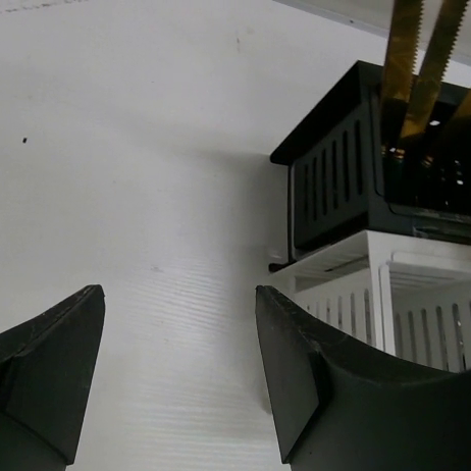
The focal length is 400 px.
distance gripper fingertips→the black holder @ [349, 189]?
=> 15.6 centimetres
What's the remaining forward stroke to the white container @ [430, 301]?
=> 5.9 centimetres
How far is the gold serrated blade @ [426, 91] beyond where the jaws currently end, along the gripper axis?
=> 13.9 centimetres
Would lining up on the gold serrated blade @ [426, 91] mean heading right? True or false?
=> true
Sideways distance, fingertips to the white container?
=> 16.6 centimetres to the right
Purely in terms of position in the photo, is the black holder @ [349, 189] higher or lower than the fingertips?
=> higher
